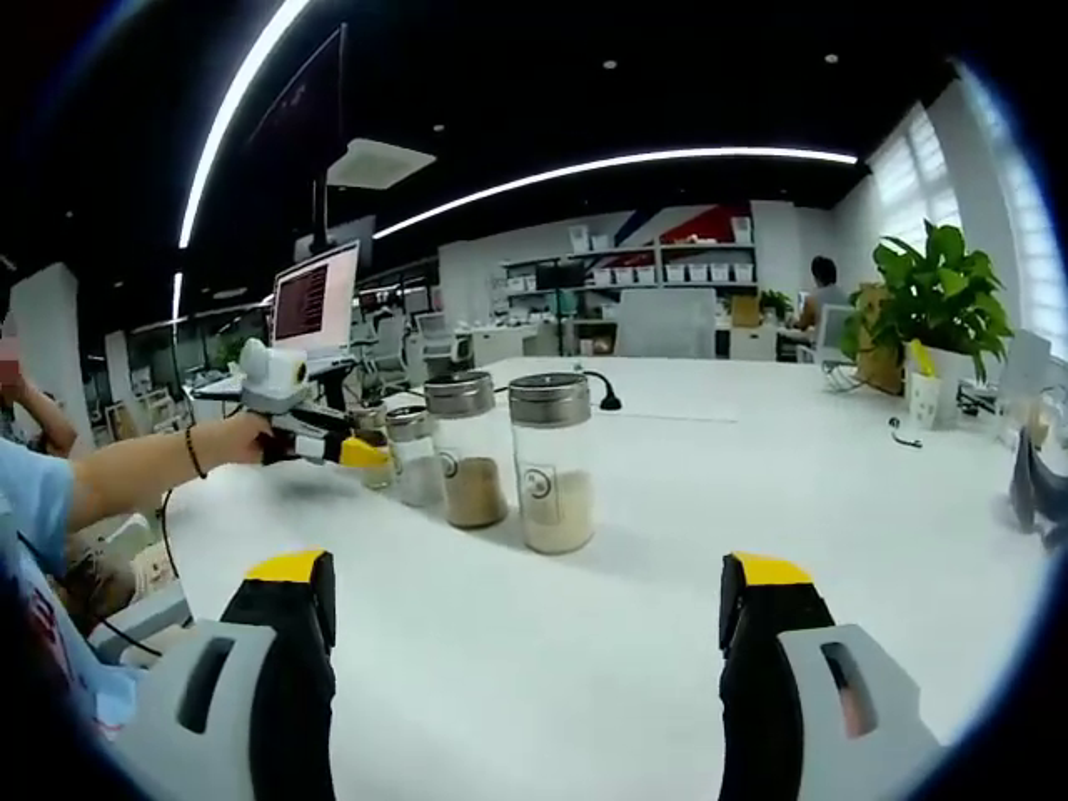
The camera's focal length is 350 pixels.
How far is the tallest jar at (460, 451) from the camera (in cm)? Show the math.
Real size ≈ 4.3 cm
Opposite edges: (439, 455), (493, 446)
Size in pixels = √((493 - 439)² + (455 - 446)²) = 55 px
Distance from the camera = focal length · real size / size in pixels = 350 · 4.3 / 55 = 27.4 cm
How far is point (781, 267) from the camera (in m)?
3.64
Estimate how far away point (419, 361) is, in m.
3.92
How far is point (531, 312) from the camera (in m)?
5.30
